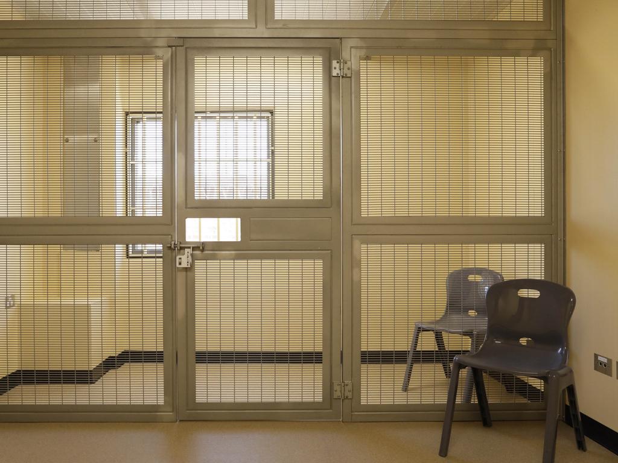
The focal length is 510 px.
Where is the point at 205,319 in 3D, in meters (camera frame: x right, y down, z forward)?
(-0.60, 0.51, 2.99)

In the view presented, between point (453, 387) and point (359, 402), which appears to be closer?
point (453, 387)

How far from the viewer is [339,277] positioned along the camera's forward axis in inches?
118

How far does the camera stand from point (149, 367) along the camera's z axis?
2996 millimetres

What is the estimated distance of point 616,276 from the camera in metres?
2.62

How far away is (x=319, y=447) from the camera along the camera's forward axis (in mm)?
2643

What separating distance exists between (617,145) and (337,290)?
165cm

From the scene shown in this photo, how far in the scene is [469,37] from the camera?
3.01 metres

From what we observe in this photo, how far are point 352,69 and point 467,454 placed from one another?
2.17m

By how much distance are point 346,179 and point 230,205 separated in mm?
695

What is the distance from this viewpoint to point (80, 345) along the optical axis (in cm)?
299

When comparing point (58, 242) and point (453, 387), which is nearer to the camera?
point (453, 387)

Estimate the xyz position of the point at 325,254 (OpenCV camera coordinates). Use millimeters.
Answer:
(97, 136, 3002)

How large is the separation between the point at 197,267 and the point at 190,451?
3.24 ft

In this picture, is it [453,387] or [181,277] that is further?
[181,277]

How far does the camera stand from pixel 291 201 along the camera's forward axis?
300cm

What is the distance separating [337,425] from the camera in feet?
9.62

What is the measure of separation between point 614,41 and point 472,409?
2127 mm

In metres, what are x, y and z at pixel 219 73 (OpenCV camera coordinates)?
(-0.52, -0.92, 2.98)

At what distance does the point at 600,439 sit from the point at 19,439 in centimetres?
308

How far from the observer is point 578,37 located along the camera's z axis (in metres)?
2.88
